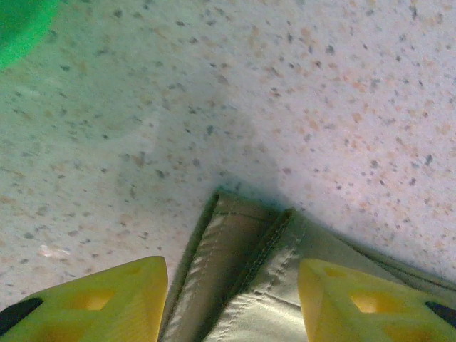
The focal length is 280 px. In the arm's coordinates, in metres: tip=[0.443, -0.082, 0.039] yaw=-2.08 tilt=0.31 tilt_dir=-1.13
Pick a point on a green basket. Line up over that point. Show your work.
Green basket: at (26, 19)
Going straight down, the gripper lands at: (221, 238)
Offset right in the image ≈ -0.060 m
Offset up in the image ≈ 0.080 m
Image right, in the arm's axes = (cos(yaw), sin(yaw)) = (cos(-2.08), sin(-2.08)) = (-0.487, -0.873)
Image up, in the arm's axes = (-sin(yaw), cos(yaw)) = (0.873, -0.487)
Move = offset right * image right + offset up * image up = -0.060 * (-0.487, -0.873) + 0.080 * (0.873, -0.487) = (0.099, 0.013) m
Target = tip + move = (0.443, -0.082) + (0.099, 0.013) = (0.542, -0.069) m
Distance to move = sqrt(0.099^2 + 0.013^2) = 0.100 m
Lined up before the move (within 0.02 m)? 0.100 >= 0.02, so no
